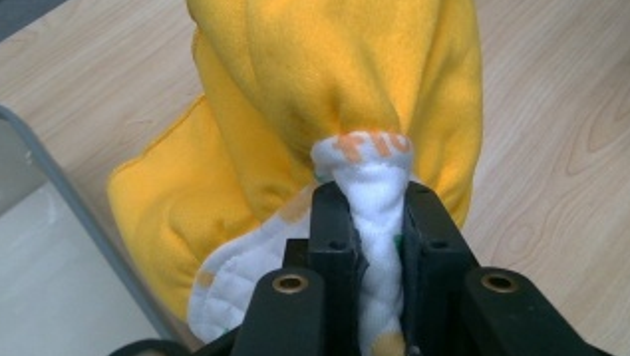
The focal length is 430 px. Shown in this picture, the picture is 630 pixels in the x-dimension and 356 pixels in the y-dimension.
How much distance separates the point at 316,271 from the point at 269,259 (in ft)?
0.139

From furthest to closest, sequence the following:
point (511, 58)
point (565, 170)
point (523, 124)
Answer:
point (511, 58), point (523, 124), point (565, 170)

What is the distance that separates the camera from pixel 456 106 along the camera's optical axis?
0.125 meters

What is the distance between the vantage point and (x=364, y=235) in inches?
3.55

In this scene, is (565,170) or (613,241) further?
(565,170)

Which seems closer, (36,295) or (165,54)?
(36,295)

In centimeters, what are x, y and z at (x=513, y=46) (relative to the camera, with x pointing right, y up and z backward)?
(17.2, 11.4, -37.1)

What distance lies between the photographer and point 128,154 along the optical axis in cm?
35.5

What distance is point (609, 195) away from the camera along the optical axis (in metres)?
0.303

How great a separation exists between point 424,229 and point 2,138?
1.020 feet

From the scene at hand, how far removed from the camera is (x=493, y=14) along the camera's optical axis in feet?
1.277

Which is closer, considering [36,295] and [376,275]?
[376,275]

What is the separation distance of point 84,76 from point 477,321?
1.384 feet

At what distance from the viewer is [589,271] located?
28.1 cm

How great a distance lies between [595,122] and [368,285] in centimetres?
32.8

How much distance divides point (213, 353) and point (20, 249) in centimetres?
32.6

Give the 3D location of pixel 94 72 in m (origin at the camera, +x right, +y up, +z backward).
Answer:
(-0.200, 0.095, -0.398)

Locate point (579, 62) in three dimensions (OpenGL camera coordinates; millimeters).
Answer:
(223, 97, -358)

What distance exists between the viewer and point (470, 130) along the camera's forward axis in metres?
0.134

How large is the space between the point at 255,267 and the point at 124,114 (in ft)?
0.992

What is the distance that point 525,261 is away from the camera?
0.287 metres

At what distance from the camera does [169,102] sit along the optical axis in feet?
1.224

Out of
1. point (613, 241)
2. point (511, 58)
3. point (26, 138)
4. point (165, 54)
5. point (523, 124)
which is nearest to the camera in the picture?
point (26, 138)
